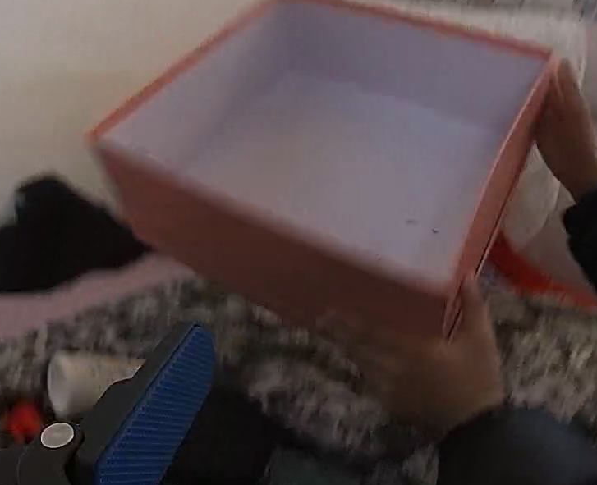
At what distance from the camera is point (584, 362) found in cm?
60.3

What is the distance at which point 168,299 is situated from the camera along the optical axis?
705mm

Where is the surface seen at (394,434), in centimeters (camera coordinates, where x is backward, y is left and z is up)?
(-44.8, -8.2, -18.2)

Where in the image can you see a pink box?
[336, 166]

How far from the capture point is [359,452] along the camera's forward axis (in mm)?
419

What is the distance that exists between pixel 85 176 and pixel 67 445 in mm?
872

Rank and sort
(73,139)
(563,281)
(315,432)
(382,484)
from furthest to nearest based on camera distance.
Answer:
1. (563,281)
2. (73,139)
3. (315,432)
4. (382,484)

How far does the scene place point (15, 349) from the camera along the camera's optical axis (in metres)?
0.497

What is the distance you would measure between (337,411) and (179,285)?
0.368 meters

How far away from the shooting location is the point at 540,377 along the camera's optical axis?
1.837 ft

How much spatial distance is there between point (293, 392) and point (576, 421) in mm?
303

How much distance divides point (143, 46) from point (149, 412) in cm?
94.1

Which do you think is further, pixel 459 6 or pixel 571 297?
pixel 459 6

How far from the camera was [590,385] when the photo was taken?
54.1cm

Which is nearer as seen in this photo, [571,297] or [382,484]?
[382,484]

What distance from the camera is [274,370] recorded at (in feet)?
1.799

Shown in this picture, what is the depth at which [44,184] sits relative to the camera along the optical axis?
0.767 meters

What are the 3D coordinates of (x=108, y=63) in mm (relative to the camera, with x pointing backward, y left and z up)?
(-839, 361, 307)
